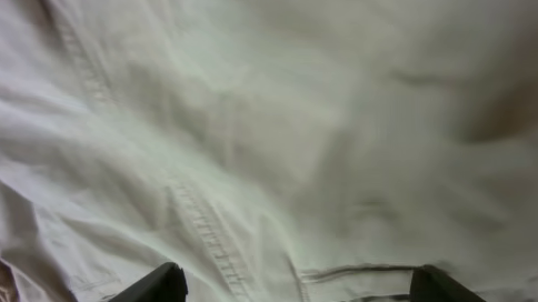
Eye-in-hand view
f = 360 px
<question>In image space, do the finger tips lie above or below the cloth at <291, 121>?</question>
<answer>below</answer>
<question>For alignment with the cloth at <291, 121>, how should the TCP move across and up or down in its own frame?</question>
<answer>0.1 inches left; 0.3 inches up</answer>
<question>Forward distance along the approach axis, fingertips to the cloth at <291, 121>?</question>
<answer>about 4.1 inches</answer>
